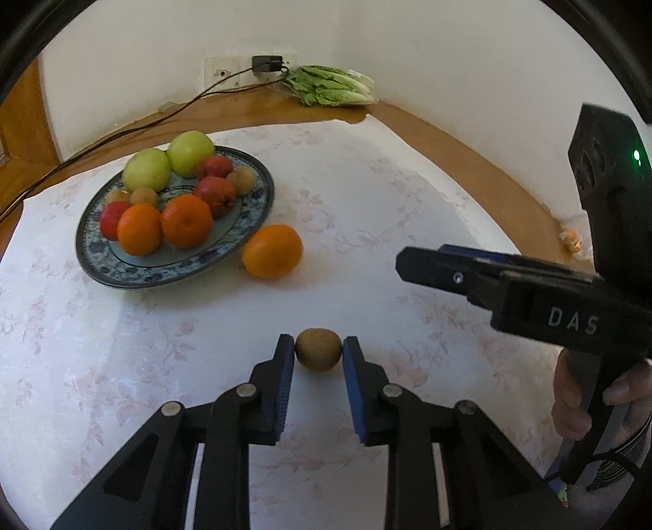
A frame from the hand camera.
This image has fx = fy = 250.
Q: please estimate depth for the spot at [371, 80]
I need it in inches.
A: about 17.7 inches
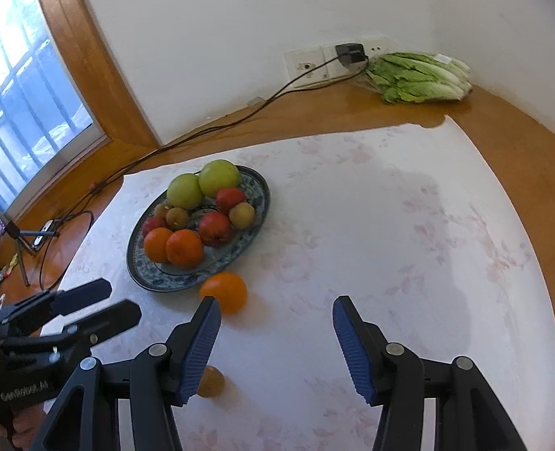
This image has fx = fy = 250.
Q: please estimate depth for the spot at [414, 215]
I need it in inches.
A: about 7.7 inches
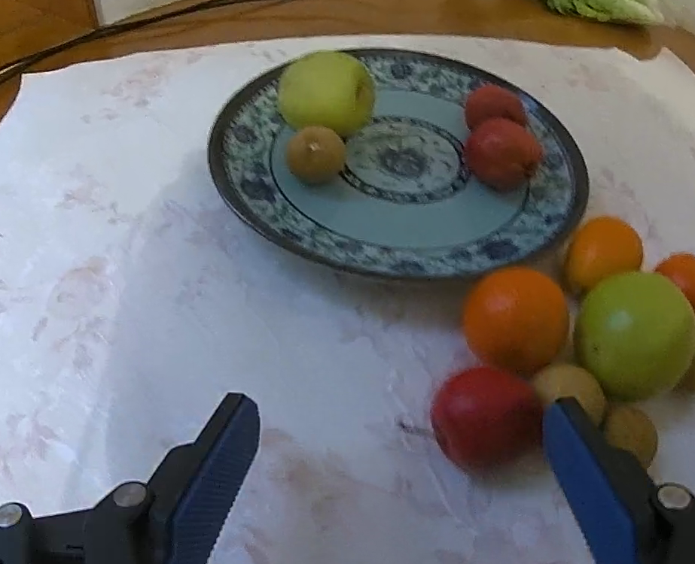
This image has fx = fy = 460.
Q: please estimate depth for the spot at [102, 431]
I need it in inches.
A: about 5.2 inches
